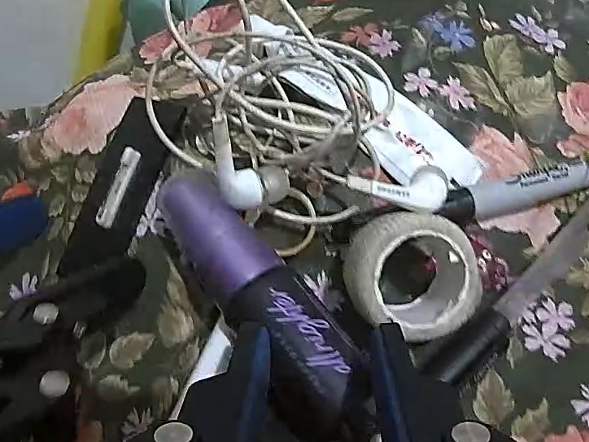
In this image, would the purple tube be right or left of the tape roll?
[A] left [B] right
A
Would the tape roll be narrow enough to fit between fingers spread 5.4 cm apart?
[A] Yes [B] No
A
